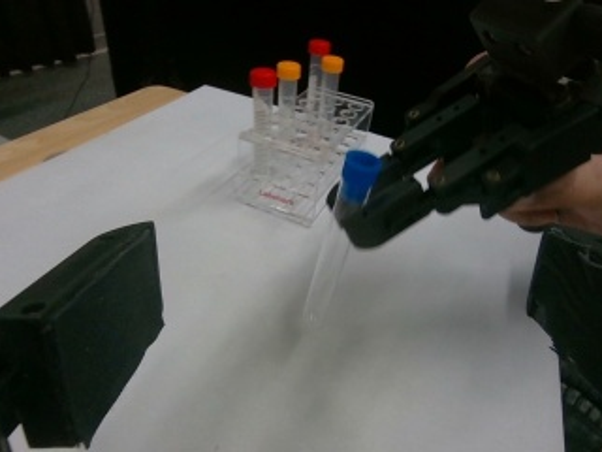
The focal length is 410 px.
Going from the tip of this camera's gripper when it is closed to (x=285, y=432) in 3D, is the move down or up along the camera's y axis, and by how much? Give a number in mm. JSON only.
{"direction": "down", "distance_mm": 112}

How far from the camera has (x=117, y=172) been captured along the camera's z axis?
0.421 m

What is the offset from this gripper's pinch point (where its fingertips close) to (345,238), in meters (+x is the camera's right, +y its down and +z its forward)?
(0.011, -0.001, 0.094)

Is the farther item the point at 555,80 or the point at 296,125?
the point at 296,125

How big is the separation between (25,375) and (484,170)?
0.175 metres

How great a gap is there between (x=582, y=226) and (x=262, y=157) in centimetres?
24.9

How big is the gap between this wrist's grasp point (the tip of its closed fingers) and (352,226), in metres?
0.076

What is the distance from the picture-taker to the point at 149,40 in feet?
4.452

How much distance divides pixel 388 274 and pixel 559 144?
0.194 meters

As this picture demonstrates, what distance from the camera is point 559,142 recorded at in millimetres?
171

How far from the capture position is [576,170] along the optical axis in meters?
0.193

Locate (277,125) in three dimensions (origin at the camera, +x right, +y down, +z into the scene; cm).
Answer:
(-2.3, -9.7, 39.2)

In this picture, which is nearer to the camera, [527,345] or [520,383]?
[520,383]

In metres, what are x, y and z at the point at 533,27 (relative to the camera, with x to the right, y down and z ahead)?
(0.094, -0.080, 0.162)

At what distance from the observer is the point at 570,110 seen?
6.85 inches

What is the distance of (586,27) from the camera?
154mm

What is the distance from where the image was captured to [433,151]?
0.212 metres

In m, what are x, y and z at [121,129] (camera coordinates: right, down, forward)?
(-0.218, -0.117, 0.494)

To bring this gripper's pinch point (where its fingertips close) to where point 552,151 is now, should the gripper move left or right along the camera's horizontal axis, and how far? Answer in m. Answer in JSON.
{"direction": "right", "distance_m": 0.095}

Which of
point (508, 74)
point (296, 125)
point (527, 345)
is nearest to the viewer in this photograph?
point (508, 74)

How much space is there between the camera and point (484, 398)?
263 mm

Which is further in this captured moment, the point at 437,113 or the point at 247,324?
the point at 247,324

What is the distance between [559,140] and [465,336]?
17.9 cm

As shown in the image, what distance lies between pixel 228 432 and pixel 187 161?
0.306 metres

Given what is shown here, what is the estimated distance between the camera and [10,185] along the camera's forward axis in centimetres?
38.4

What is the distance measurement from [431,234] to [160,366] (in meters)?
0.270

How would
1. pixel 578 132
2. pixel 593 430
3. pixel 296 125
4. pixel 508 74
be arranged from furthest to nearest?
1. pixel 296 125
2. pixel 593 430
3. pixel 508 74
4. pixel 578 132
